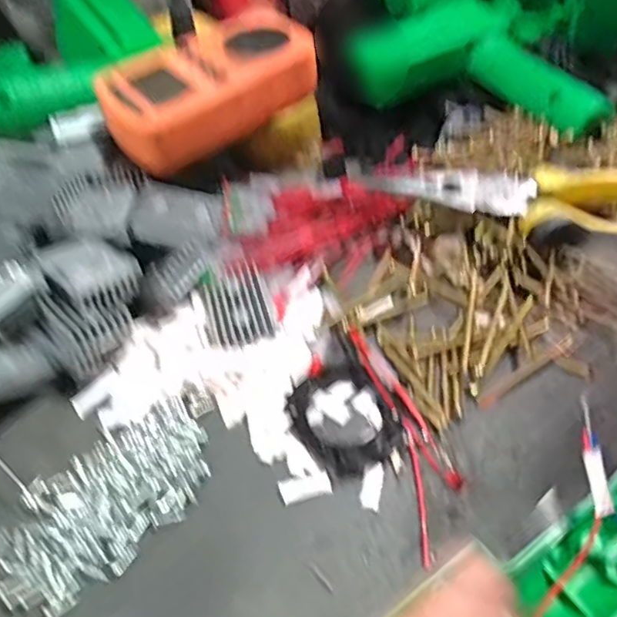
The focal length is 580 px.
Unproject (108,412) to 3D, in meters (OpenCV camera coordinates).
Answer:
(-0.096, 0.050, 0.284)

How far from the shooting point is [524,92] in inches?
14.46

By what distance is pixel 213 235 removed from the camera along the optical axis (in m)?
0.318

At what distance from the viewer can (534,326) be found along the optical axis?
292mm

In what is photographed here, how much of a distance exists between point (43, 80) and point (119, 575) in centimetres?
28.5

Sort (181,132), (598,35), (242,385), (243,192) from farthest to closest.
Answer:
1. (598,35)
2. (243,192)
3. (181,132)
4. (242,385)

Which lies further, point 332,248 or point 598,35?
point 598,35

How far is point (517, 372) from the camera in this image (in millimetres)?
283

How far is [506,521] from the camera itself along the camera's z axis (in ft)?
0.789

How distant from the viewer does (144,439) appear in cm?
27.0

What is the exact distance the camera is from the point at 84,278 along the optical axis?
28.5 centimetres

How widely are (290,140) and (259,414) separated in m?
0.192

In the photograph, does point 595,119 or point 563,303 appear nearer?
point 563,303

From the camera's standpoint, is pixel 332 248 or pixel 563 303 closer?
pixel 563 303

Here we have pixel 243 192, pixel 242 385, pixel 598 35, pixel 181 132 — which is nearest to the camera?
pixel 242 385

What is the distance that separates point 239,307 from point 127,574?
0.130 metres

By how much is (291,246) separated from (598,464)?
0.195 meters

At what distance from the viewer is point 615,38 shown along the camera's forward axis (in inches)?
17.24

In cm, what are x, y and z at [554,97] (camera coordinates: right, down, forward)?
(14.9, -12.7, 35.0)

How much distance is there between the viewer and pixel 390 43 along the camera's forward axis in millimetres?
418

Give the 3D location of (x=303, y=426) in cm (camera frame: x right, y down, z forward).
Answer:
(-0.2, 5.4, 26.8)

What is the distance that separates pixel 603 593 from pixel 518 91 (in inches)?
11.56

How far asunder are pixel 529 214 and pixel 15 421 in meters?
0.283
